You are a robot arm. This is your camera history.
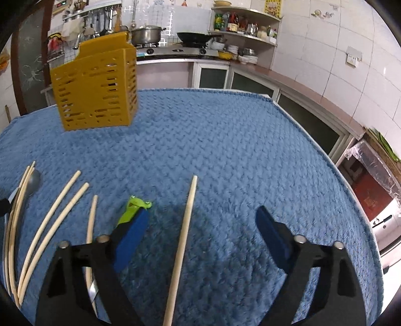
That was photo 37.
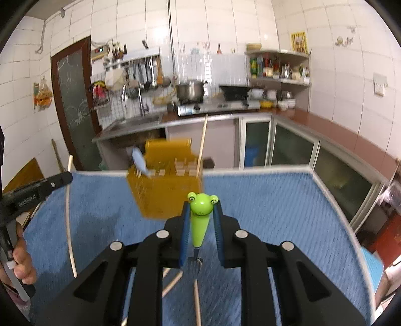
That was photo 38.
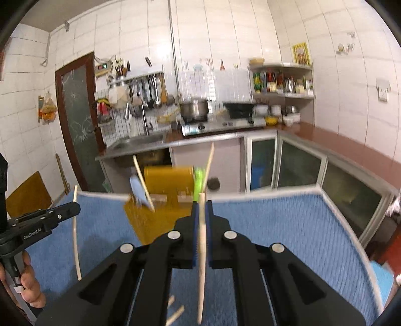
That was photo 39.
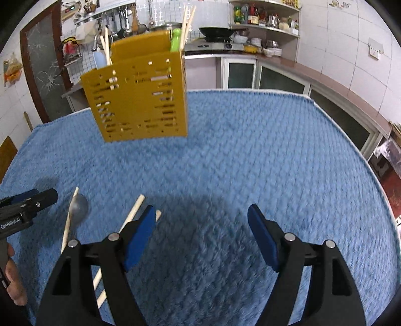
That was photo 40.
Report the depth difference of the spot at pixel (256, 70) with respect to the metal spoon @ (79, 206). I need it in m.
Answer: 0.924 metres.
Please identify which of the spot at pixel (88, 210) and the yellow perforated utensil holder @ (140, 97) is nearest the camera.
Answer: The spot at pixel (88, 210).
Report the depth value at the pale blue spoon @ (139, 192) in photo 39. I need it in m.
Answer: 0.299 metres.
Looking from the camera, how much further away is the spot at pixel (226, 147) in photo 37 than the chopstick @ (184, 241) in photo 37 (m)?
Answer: 0.103 metres.
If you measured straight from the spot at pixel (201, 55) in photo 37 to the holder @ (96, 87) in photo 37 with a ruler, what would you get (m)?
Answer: 1.159 metres.
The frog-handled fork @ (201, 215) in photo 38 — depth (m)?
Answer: 0.116 metres.
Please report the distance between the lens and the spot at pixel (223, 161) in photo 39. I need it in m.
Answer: 1.295 metres.
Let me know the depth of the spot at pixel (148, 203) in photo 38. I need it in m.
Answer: 0.322 metres.
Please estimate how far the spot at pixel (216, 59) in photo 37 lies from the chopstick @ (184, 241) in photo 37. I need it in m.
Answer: 1.313 metres.
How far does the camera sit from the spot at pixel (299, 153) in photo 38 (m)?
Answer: 0.995 metres.
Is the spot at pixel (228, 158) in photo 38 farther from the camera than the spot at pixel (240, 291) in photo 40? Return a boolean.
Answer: True
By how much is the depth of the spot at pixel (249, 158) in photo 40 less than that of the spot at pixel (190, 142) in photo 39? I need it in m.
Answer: 0.888 metres.
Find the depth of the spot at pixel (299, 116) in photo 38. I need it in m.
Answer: 1.117 metres.
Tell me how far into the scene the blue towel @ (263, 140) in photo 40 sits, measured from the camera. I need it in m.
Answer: 0.228 metres.
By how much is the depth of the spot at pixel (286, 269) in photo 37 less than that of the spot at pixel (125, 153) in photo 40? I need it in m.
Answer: 0.158 metres.
